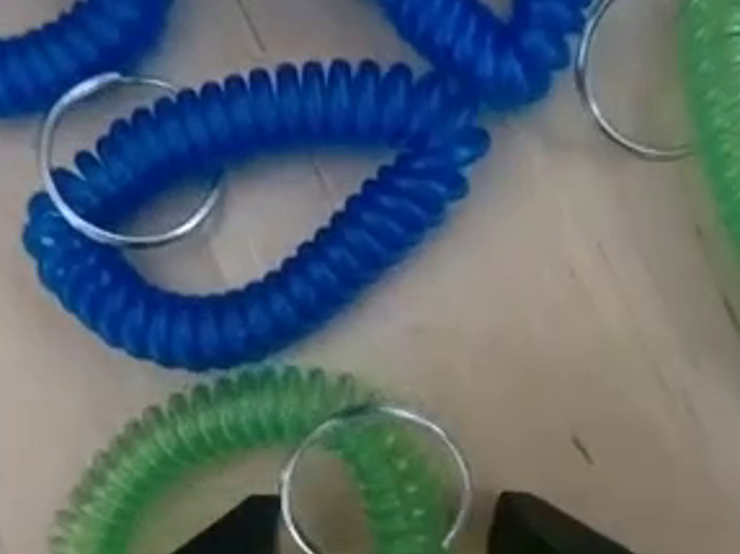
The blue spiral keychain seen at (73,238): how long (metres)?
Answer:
Roughly 0.055 m.
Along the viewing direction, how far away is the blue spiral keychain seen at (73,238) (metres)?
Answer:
Close to 0.109 m.
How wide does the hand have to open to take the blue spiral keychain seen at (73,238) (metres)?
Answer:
Looks like 0.035 m.
